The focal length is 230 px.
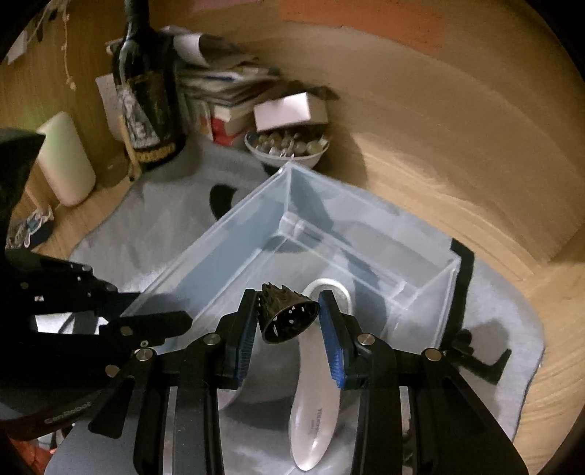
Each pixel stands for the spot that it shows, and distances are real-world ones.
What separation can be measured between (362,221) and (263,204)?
0.080 m

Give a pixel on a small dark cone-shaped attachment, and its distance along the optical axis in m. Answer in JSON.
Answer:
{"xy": [289, 314], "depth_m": 0.111}

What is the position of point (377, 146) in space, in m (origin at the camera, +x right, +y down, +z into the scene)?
(0.122, -0.131, 0.268)

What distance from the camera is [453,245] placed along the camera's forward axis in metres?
0.229

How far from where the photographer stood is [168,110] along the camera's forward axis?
203 mm

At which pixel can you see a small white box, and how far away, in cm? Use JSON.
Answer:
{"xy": [289, 110], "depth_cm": 22.4}

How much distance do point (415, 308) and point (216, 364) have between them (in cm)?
16.9

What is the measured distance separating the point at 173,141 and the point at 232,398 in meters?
0.279

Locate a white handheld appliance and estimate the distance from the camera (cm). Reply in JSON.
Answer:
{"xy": [314, 402], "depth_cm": 11.8}

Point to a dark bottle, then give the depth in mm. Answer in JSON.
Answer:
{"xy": [146, 91], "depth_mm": 164}

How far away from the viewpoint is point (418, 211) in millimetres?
294

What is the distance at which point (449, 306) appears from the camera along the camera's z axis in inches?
4.60

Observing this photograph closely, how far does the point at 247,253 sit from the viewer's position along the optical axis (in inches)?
7.94

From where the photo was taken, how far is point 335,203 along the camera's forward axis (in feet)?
0.584

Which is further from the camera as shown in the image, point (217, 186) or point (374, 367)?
point (217, 186)

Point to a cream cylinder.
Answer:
[68,161]

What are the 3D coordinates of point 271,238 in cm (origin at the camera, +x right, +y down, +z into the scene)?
(-1.5, -0.5, 22.5)

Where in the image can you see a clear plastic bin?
(256,227)

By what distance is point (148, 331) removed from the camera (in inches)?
3.95

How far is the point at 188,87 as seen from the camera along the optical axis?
0.664 feet

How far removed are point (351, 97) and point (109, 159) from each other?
0.420 metres

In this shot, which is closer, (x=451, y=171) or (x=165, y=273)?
(x=165, y=273)

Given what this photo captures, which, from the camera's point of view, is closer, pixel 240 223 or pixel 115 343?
pixel 115 343
